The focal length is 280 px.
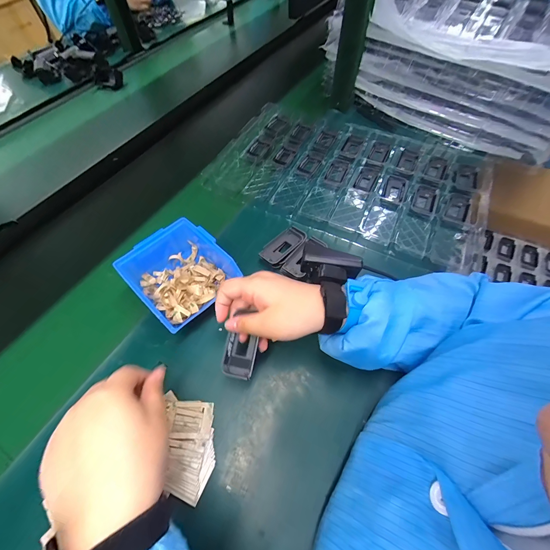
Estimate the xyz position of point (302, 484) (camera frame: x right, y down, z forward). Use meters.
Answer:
(0.030, 0.231, 0.303)

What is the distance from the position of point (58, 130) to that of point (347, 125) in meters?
0.754

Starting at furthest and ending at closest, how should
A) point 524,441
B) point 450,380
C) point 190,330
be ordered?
point 190,330, point 450,380, point 524,441

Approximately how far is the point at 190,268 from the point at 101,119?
2.206ft

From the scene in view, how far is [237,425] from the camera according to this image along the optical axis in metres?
0.332

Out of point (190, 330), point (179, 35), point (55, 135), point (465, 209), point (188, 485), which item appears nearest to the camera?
point (188, 485)

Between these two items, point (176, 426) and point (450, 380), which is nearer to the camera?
point (450, 380)

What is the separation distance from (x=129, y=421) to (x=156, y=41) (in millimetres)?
1156

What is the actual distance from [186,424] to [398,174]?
1.830ft

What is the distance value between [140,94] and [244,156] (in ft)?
1.557

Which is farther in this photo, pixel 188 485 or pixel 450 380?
pixel 188 485

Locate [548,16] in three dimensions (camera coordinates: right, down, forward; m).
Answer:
(0.504, -0.477, 0.509)

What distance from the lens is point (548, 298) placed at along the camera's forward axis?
27.2cm

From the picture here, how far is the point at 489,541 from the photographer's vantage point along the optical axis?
15.9 centimetres

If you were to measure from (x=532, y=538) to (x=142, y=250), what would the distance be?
457 mm

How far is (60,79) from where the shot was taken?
0.776 m

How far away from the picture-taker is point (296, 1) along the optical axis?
31.47 inches

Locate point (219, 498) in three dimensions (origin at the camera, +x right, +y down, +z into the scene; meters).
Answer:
(-0.059, 0.241, 0.297)

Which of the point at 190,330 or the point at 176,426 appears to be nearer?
the point at 176,426

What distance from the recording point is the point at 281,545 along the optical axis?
0.277 meters

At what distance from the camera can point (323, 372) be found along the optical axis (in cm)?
36.4

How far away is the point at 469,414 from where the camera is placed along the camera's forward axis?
0.736 ft

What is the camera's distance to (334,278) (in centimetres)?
31.0
